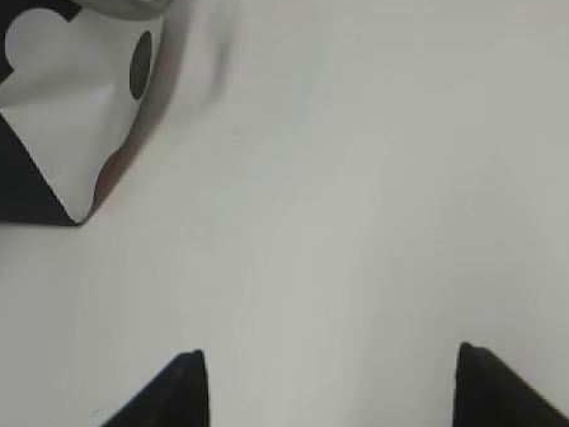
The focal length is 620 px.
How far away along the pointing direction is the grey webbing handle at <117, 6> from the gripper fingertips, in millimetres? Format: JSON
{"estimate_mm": 309}
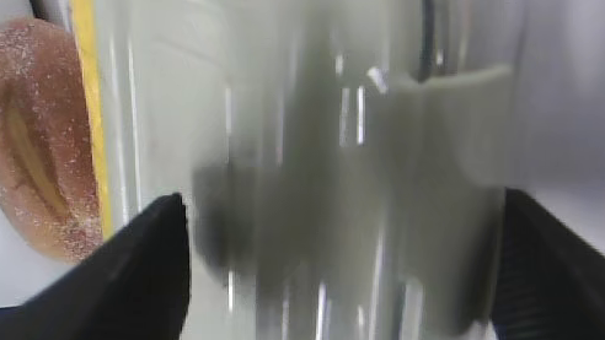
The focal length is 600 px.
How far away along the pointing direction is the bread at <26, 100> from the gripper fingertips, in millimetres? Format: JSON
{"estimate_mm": 135}
